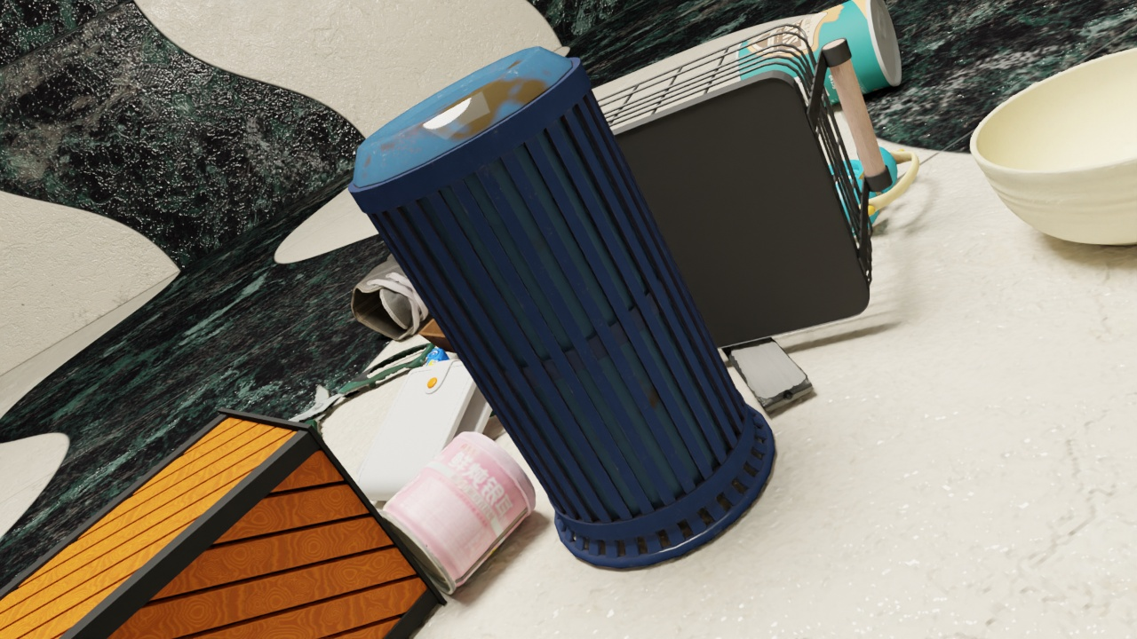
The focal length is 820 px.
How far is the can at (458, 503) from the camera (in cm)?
49.7
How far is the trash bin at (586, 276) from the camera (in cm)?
43.6
